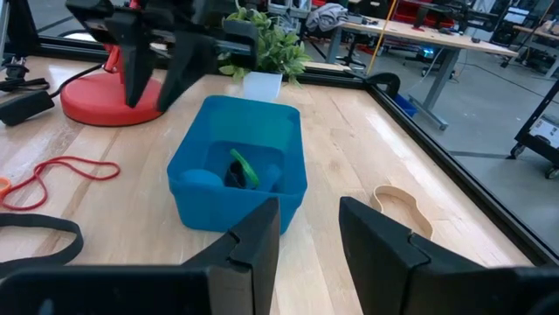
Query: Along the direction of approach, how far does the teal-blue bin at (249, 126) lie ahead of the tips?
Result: about 30.0 cm
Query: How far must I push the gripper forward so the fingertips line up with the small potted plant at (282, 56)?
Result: about 39.2 cm
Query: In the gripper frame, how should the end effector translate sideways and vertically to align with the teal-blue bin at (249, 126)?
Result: left: 5.7 cm / down: 4.2 cm
